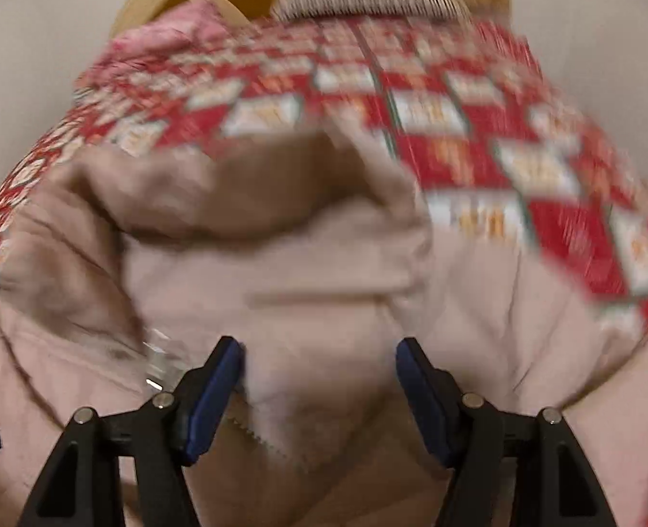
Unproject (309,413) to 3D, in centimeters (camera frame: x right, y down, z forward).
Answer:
(-0.5, 5.6, 9.9)

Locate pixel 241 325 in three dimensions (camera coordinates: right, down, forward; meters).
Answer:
(-0.035, 0.027, 0.121)

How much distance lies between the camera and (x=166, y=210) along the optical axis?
0.13 metres

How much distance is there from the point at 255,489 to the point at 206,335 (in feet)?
0.23

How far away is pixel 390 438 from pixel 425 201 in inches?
6.23

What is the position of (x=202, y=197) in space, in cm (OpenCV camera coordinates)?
(-5.5, -3.0, 12.2)

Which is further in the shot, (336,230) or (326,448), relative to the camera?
(336,230)

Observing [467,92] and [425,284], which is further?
[467,92]

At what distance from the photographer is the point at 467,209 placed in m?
0.19

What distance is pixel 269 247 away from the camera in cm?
13.6

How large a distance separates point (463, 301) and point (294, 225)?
0.08 metres

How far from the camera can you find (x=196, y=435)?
0.06 m

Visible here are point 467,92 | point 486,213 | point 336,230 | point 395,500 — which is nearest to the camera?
point 395,500

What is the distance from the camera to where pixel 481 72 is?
0.37 metres

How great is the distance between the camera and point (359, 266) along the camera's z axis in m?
0.12

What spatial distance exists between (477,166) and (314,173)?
0.17m

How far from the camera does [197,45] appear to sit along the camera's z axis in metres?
0.73

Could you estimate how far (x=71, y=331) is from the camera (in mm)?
123

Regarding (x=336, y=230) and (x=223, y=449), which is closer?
(x=223, y=449)

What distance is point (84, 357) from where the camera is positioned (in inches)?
4.81

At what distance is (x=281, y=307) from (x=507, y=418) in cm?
9.5

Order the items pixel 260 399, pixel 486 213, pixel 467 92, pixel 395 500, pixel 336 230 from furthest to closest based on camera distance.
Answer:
pixel 467 92 → pixel 486 213 → pixel 336 230 → pixel 260 399 → pixel 395 500

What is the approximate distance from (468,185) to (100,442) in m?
0.26
